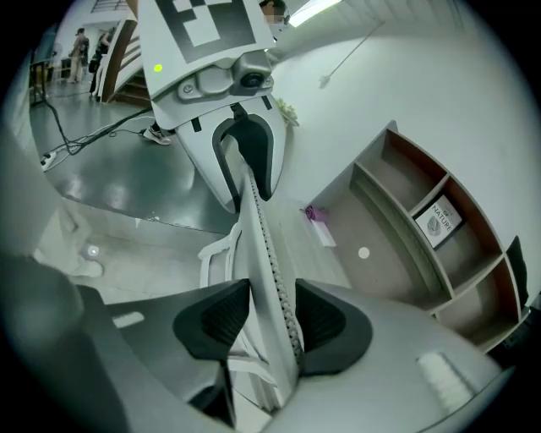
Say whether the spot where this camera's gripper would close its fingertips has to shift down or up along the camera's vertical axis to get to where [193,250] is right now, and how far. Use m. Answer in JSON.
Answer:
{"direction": "down", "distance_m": 0.152}

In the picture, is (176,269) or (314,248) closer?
(314,248)

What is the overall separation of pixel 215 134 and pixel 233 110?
2.8 centimetres

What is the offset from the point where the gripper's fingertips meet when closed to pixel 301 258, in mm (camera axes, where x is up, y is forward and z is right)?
(-84, 295, 109)

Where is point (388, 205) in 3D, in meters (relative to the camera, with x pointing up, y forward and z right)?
(0.049, 0.424, 0.498)

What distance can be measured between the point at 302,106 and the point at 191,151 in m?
1.479

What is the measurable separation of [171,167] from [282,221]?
1.040 meters

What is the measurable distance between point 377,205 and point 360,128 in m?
0.476

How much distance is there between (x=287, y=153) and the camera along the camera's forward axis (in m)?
1.078

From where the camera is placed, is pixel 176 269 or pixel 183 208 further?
pixel 183 208

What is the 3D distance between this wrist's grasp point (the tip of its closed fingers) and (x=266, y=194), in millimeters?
85

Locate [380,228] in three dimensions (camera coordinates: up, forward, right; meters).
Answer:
(-0.051, 0.442, 0.469)

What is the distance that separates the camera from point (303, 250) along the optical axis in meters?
0.434

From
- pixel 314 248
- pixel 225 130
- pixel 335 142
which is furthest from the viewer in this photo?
pixel 335 142

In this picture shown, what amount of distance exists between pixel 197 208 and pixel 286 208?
24.73 inches

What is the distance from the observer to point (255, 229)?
0.092 m

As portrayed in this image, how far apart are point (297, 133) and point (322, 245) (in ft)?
3.315

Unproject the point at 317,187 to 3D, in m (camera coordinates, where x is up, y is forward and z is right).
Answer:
(0.185, 0.767, 0.297)

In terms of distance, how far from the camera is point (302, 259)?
0.402 m

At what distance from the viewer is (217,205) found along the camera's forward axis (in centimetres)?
93.0

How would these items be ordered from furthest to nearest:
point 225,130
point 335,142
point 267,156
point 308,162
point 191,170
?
point 191,170, point 308,162, point 335,142, point 267,156, point 225,130

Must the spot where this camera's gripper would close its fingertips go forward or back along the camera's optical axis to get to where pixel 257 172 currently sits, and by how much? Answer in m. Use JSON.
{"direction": "forward", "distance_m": 0.038}

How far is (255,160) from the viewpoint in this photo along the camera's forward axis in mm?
142

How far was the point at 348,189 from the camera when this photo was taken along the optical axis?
1.926 ft

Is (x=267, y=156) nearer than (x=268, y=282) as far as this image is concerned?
No

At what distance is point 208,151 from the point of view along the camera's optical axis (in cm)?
9.2

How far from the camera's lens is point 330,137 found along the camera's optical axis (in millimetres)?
728
